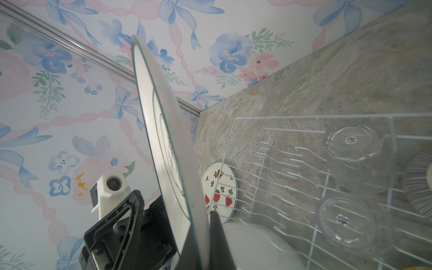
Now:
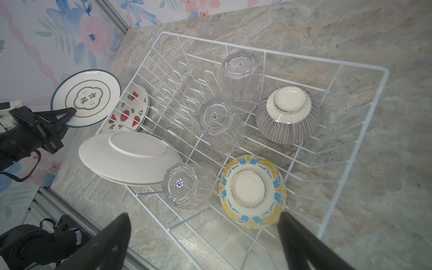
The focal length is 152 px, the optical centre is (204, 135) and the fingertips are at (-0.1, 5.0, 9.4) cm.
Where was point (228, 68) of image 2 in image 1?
[333, 149]
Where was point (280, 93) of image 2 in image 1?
out of view
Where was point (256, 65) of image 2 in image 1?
[382, 138]
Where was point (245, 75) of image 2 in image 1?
[370, 155]
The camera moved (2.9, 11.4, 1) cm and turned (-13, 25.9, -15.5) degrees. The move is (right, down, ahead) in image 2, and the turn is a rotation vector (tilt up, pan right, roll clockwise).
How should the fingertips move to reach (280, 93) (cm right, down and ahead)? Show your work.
Same point in image 1: out of view, so can't triangulate
Depth ~ 26.3 cm
Right of the camera ~ 13.3 cm
Down from the camera ~ -6.8 cm
From the fingertips = (right, down, depth) - fingertips = (13.3, -6.8, 26.3) - (-0.1, 5.0, 9.4) = (13.4, -11.8, 16.9) cm
Would closing now pinch that exact spot? no
